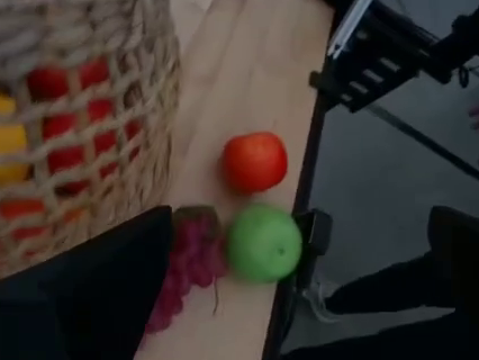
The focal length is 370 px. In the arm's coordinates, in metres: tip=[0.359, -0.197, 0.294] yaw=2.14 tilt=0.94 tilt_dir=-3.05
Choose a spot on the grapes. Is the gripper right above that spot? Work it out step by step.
Grapes: at (192, 264)
Where the gripper would land: (114, 301)
Error right in the image ≈ 0.060 m
Error up in the image ≈ 0.034 m
Image right, in the arm's axes = (cos(yaw), sin(yaw)) = (cos(2.14), sin(2.14)) = (-0.539, 0.842)
Image up, in the arm's axes = (-sin(yaw), cos(yaw)) = (-0.842, -0.539)
Move = error right × image right + error up × image up = 0.060 × (-0.539, 0.842) + 0.034 × (-0.842, -0.539) = (-0.061, 0.032) m
Goal = tip + move = (0.359, -0.197) + (-0.061, 0.032) = (0.298, -0.165) m
Length of the move = √((-0.061)² + 0.032²) = 0.069 m
Lined up (within 0.02 m)? 0.069 ≥ 0.02, so no
